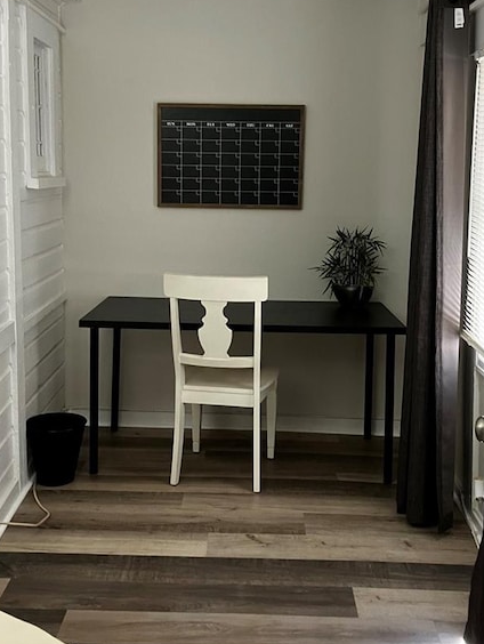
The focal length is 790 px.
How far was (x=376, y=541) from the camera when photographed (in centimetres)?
319

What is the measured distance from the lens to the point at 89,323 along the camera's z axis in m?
3.70

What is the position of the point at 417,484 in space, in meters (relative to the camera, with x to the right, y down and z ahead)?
(0.71, 0.66, 3.27)

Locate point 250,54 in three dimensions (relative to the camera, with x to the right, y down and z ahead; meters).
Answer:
(0.05, -1.42, 4.12)

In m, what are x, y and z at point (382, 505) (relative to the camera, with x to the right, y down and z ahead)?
(0.62, 0.80, 3.54)

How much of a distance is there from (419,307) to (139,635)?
1593 millimetres

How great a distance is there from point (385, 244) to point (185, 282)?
137 cm

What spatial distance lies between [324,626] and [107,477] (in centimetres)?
147

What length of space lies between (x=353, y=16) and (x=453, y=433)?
224 cm

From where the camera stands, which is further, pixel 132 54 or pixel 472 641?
pixel 132 54

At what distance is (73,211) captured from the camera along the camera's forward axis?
4.26 metres

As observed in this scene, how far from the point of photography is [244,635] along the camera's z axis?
8.38 feet

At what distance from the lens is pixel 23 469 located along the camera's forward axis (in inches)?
137

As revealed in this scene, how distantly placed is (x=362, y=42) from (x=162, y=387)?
2159mm

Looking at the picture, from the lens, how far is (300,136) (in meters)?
4.18

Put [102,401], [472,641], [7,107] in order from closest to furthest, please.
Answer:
[472,641] < [7,107] < [102,401]

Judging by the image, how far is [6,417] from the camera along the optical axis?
10.7ft

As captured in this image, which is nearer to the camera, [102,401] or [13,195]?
[13,195]

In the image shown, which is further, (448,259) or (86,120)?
(86,120)

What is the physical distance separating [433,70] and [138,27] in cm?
174

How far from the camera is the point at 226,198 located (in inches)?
167

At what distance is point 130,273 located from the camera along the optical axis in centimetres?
434

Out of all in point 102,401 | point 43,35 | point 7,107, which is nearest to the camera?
point 7,107
